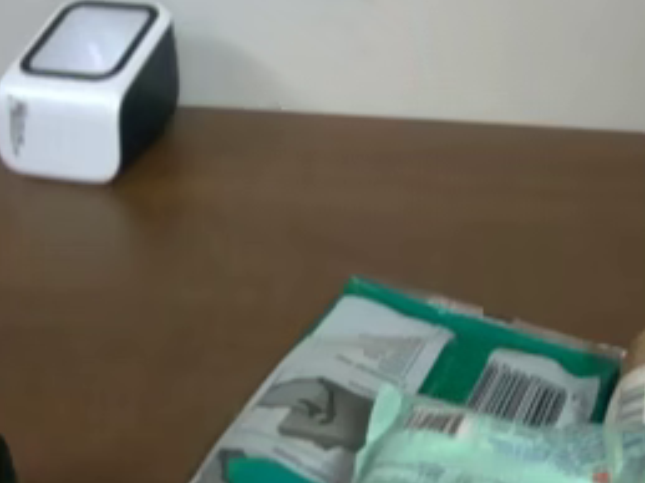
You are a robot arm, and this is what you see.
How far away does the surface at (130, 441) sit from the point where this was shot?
Approx. 14 inches
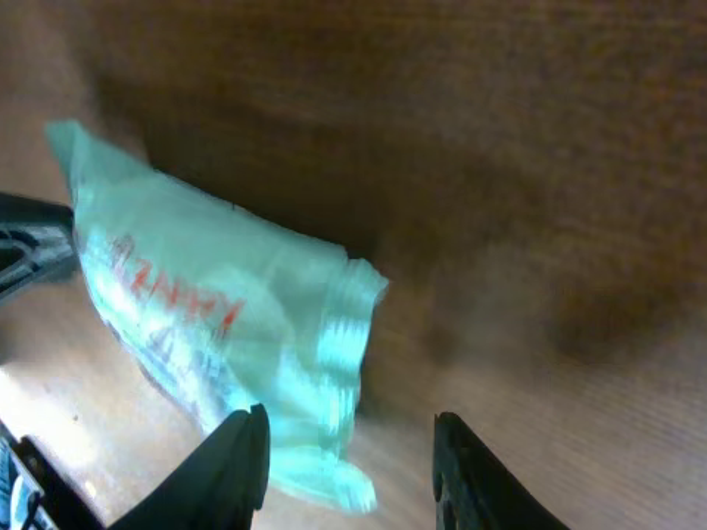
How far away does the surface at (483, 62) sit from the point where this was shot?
Approx. 3 inches
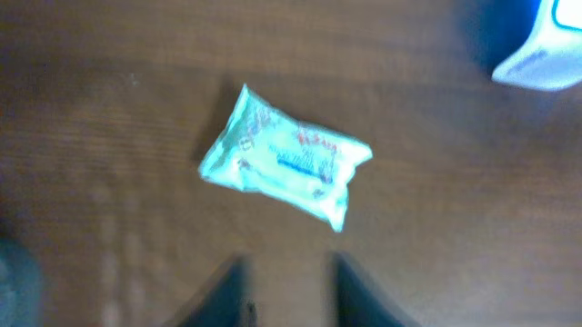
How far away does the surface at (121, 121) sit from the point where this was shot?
Approx. 10 inches
